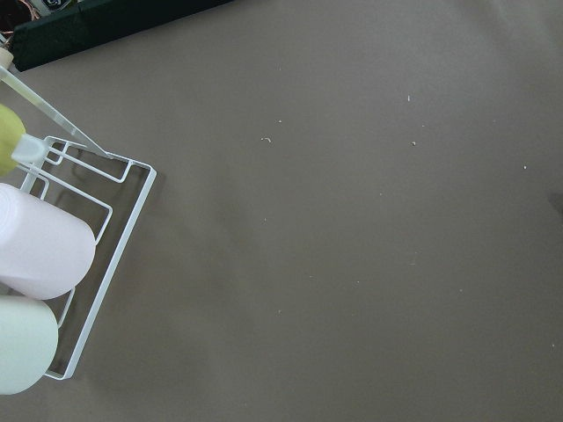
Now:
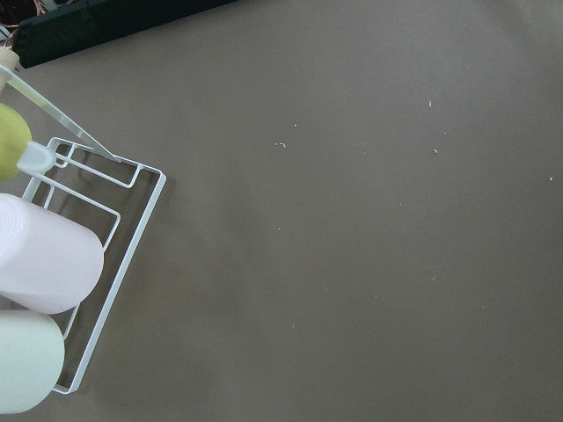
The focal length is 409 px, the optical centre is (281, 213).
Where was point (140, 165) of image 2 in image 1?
[131, 161]
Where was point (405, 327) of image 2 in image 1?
[386, 311]
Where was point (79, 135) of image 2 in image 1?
[73, 133]
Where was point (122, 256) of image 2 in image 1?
[114, 247]
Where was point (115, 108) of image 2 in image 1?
[107, 107]
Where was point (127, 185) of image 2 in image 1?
[119, 179]
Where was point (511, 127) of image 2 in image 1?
[486, 120]
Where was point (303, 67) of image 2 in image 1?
[287, 65]
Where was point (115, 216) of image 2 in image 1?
[107, 209]
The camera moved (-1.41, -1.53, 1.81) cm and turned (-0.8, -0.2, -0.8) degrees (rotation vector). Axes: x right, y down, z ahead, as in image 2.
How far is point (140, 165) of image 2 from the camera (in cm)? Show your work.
Match in image 1: (131, 161)
Lens distortion: small
Corrected for the turn = (131, 161) rotated by (0.8, 0.2, 0.8) degrees = (133, 153)
Disparity in y = 153 - 165 = -12 px
Pixels from centre = 153 - 213 = -60 px
Depth = (focal length * move down - pixels from centre * move ahead) / disparity = (409 * (-1.53) - (-60) * 1.81) / (-12) = (-625.77 - (-108.6)) / (-12) = -517.17 / (-12) = 43.1 cm
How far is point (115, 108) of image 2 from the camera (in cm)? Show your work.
Match in image 1: (107, 107)
Lens distortion: small
Corrected for the turn = (107, 107) rotated by (0.8, 0.2, 0.8) degrees = (110, 99)
Disparity in y = 99 - 108 = -9 px, too small to triangulate
Estimated depth: about 46.4 cm
